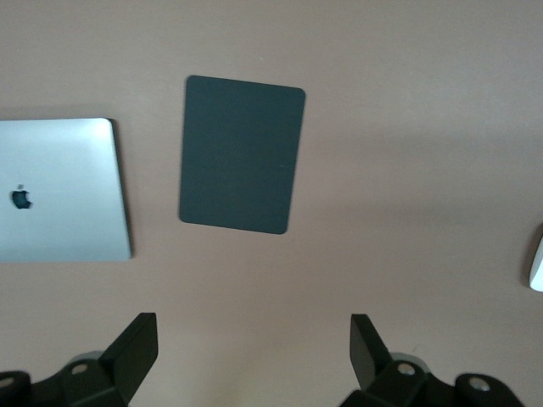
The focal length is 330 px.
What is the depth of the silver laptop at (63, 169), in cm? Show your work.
Actual size: about 21.4 cm
Opposite edges: (63, 120), (65, 260)
Size in pixels = sqrt((65 - 63)^2 + (260 - 120)^2) = 140 px
Depth = focal length * actual size / size in pixels = 330 * 21.4 / 140 = 50.4 cm
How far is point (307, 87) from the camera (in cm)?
44.0
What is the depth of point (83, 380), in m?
0.098
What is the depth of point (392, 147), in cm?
45.7
